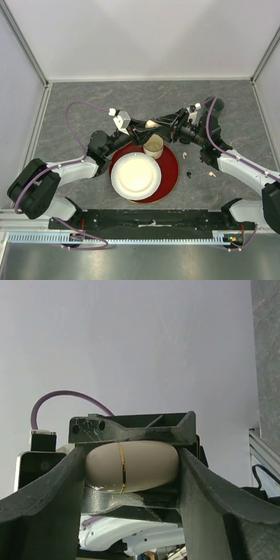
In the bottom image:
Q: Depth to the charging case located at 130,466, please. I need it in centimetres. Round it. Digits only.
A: 14
